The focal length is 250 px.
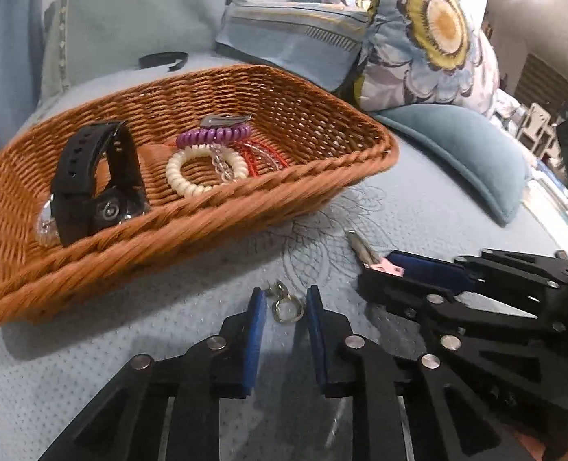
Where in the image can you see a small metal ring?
(287,310)

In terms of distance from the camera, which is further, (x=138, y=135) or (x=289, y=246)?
(x=138, y=135)

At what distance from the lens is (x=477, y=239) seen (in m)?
0.20

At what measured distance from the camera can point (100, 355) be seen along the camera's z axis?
91 millimetres

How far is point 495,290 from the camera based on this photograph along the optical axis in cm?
10.0

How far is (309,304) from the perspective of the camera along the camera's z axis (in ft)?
0.35

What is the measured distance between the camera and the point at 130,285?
0.12m

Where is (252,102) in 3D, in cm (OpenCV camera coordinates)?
(-3.2, -13.2, 23.2)

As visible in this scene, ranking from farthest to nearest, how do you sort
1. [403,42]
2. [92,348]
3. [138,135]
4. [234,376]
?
[403,42]
[138,135]
[92,348]
[234,376]

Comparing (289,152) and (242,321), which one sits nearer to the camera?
(242,321)

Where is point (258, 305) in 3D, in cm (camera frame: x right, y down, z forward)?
(-1.1, 3.2, 10.4)

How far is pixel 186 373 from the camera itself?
0.06 metres

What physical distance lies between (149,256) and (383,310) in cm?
12.2

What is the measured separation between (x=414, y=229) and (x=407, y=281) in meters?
0.09

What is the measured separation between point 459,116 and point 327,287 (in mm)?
384

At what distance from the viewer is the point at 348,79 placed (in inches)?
15.34

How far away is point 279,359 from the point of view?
0.352 ft

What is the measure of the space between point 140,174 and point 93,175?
0.06 meters
